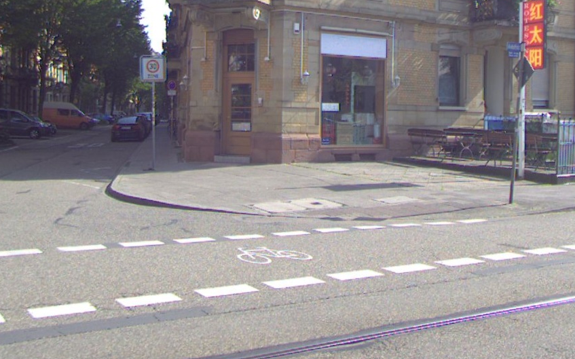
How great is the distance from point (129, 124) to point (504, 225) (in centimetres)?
3024

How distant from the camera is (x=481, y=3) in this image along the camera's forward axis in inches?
881

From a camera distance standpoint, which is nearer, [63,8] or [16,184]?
[16,184]

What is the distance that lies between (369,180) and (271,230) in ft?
20.1

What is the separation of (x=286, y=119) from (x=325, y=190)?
6114 mm

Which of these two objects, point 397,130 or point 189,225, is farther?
point 397,130

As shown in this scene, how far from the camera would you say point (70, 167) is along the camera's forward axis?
18.2 meters

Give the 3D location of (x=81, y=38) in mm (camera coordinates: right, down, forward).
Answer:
(-16393, -10724, 51662)

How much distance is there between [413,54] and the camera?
21446mm

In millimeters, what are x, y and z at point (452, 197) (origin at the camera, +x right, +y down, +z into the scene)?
(3022, 295, 12503)

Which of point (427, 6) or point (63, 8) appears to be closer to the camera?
point (427, 6)

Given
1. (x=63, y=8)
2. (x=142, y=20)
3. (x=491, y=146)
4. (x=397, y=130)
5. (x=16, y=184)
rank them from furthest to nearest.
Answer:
(x=142, y=20), (x=63, y=8), (x=491, y=146), (x=397, y=130), (x=16, y=184)

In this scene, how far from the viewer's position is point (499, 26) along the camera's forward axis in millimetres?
23465

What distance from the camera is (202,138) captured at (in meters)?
19.7

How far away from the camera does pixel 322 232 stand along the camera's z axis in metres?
8.79

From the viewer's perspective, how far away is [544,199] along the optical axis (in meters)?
12.4

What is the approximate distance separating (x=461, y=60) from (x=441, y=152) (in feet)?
12.3

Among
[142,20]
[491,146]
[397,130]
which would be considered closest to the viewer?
[397,130]

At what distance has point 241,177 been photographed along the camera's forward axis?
48.8 feet

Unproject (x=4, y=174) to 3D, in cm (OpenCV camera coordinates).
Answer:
(-670, -11, 1561)

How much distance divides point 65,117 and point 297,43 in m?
48.0

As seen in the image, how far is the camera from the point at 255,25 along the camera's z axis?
1885 centimetres

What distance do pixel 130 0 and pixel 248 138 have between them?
4844 centimetres
